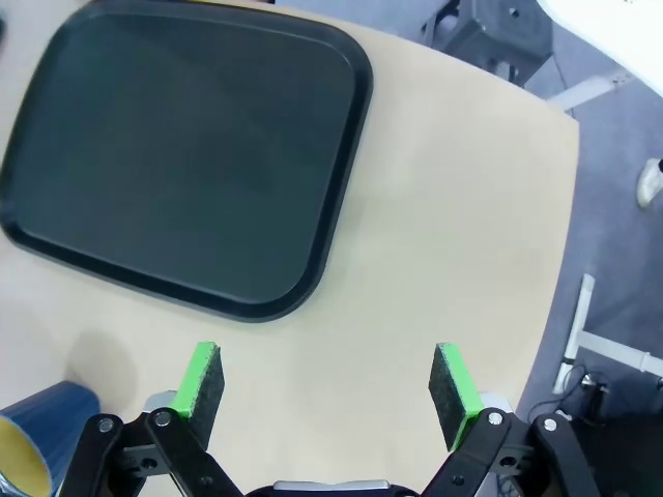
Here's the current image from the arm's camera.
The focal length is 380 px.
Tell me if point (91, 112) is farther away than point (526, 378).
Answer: no
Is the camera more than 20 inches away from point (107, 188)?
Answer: no
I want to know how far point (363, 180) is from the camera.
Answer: around 12.5 inches
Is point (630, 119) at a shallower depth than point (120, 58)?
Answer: no
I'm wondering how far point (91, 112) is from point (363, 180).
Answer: around 10.5 inches
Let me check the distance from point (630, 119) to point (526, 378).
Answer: around 68.2 inches
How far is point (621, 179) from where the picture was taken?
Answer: around 50.9 inches
